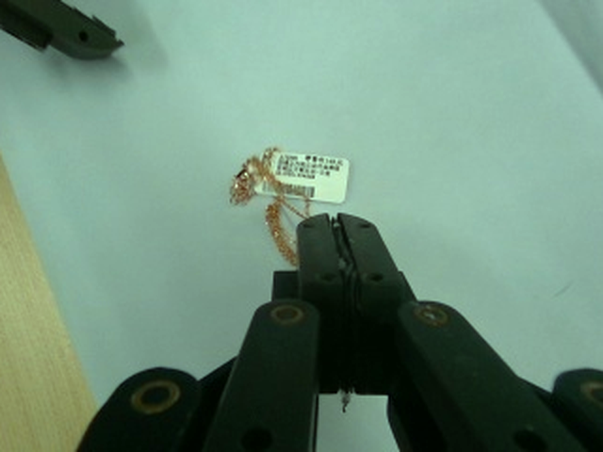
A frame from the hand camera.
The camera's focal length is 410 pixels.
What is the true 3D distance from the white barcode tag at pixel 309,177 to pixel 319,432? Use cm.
Roughly 8.2 cm.
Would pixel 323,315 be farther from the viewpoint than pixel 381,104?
No.
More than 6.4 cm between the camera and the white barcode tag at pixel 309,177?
Yes.
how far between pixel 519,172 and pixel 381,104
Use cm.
Roughly 5.0 cm.
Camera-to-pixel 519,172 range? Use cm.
Roughly 13.4 cm.
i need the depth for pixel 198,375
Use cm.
Roughly 13.4 cm.
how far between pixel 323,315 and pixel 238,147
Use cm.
Roughly 7.9 cm.
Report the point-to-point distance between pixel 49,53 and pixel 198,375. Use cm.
Roughly 12.8 cm.
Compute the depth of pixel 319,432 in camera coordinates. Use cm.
Roughly 12.9 cm.
